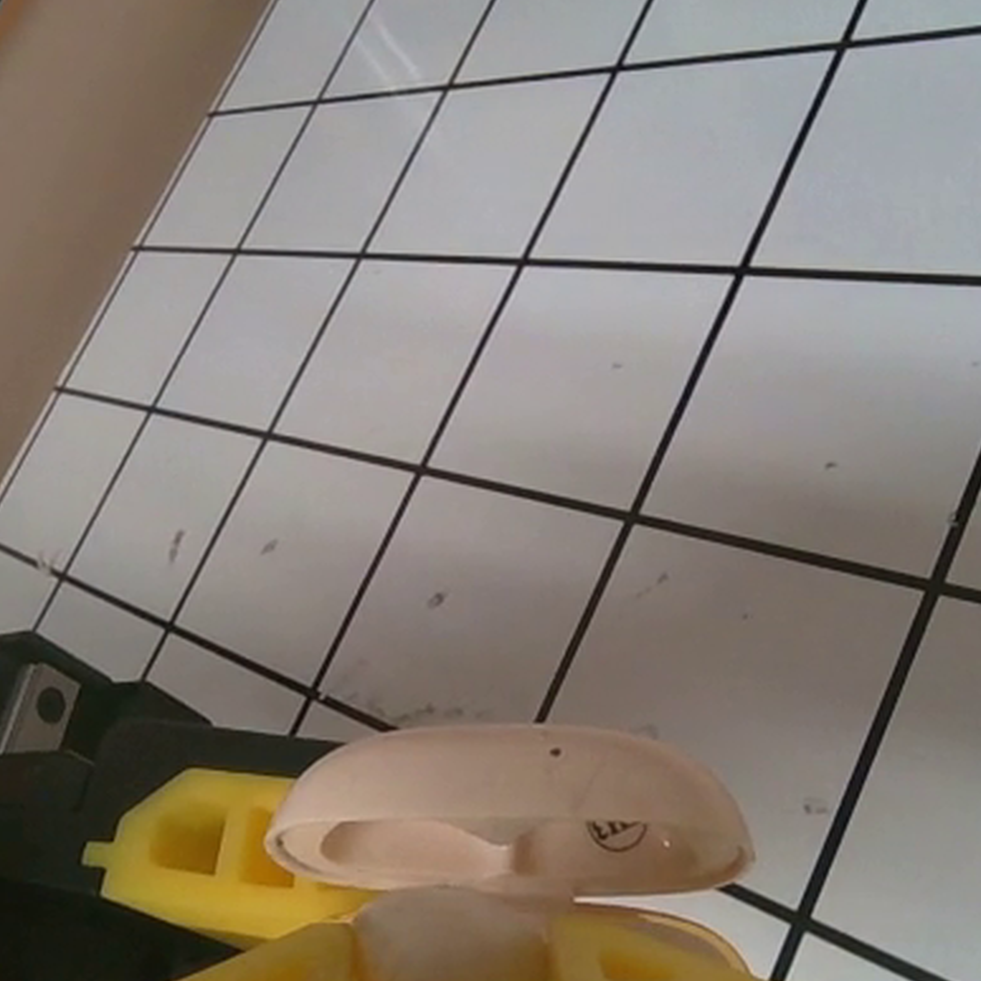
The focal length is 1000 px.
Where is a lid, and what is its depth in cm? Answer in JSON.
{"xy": [493, 807], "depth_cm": 10.3}
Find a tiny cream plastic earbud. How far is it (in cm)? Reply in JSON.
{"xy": [455, 959], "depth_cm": 8.6}
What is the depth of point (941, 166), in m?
0.33
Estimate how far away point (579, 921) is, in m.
0.09
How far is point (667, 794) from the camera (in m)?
0.10
